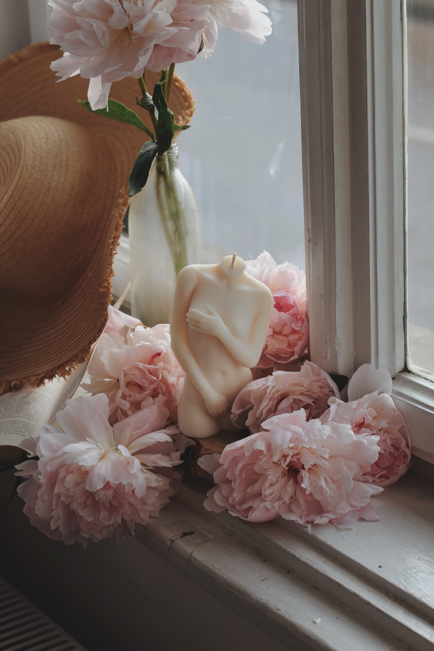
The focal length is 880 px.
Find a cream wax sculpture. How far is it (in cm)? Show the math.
Position in the image: (216, 340)
Endpoints: (203, 437), (227, 256)
Size in pixels = sqrt((227 - 203)**2 + (437 - 256)**2) = 183 px
Physical size ~ 14.0 cm
Depth = focal length * physical size / size in pixels = 880 * 14.0 / 183 = 67.3 cm
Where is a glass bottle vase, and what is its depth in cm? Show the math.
Position in the image: (161, 239)
Endpoints: (150, 326), (174, 144)
Size in pixels = sqrt((174 - 150)**2 + (326 - 144)**2) = 184 px
Physical size ~ 16.2 cm
Depth = focal length * physical size / size in pixels = 880 * 16.2 / 184 = 77.5 cm
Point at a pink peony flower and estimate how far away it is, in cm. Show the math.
Position in the image: (297, 474)
Endpoints: (206, 469), (375, 461)
Size in pixels = sqrt((375 - 206)**2 + (469 - 461)**2) = 169 px
Physical size ~ 11.9 cm
Depth = focal length * physical size / size in pixels = 880 * 11.9 / 169 = 62.0 cm
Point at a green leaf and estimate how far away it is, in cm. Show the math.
Position in the image: (163, 118)
Endpoints: (160, 79), (166, 151)
Size in pixels = sqrt((166 - 160)**2 + (151 - 79)**2) = 72 px
Physical size ~ 5.9 cm
Depth = focal length * physical size / size in pixels = 880 * 5.9 / 72 = 72.1 cm
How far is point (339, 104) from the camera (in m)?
0.642
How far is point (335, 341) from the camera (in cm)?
68.8
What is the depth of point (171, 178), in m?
0.761
